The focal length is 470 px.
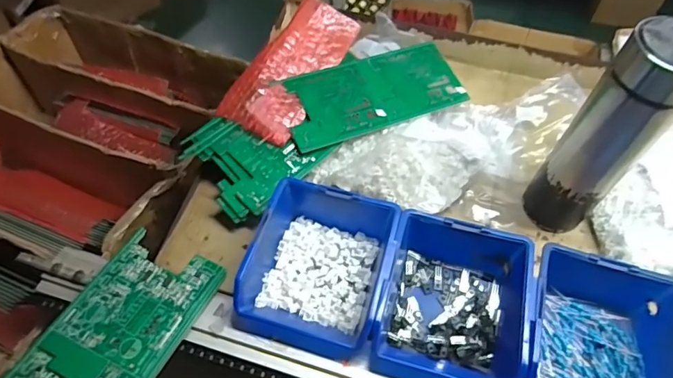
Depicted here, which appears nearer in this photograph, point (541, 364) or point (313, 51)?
point (541, 364)

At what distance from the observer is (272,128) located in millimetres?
495

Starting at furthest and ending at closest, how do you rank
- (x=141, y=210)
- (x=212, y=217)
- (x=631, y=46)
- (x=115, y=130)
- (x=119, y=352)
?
(x=115, y=130), (x=141, y=210), (x=212, y=217), (x=119, y=352), (x=631, y=46)

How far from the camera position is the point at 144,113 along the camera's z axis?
71.4 cm

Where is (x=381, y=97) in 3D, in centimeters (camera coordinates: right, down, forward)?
(5.1, -10.5, 53.6)

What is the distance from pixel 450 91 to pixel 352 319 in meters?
0.296

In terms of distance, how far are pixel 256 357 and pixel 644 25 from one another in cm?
39.8

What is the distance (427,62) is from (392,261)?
0.282 m

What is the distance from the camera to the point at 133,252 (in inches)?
17.10

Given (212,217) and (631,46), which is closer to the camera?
(631,46)

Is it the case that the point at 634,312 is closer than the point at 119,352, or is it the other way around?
the point at 119,352

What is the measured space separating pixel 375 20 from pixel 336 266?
347 mm

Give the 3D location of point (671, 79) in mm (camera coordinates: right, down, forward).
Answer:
(239, -78, 332)

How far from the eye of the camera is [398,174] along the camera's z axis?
495 mm

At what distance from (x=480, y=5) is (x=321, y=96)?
2152mm

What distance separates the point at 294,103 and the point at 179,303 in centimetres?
23.9

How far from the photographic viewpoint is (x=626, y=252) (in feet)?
1.496

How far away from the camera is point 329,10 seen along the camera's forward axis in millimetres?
566

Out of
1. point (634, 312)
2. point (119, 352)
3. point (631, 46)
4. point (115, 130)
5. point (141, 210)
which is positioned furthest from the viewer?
point (115, 130)

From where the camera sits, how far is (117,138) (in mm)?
694

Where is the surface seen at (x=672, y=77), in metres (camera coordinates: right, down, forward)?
(0.239, -0.079, 0.331)

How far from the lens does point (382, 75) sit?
1.814 ft

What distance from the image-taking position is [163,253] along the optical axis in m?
0.476
